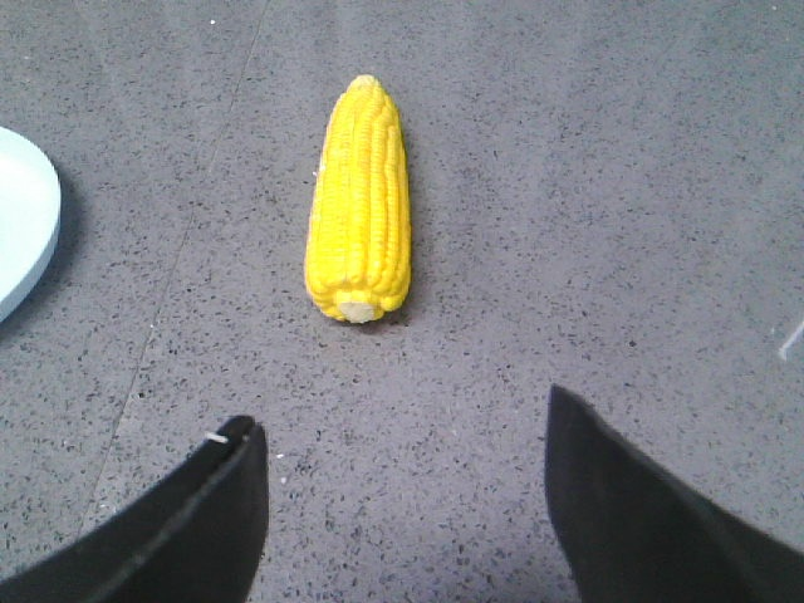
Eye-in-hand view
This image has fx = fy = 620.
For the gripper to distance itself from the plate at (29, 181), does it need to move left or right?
right
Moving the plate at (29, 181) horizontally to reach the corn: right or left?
right
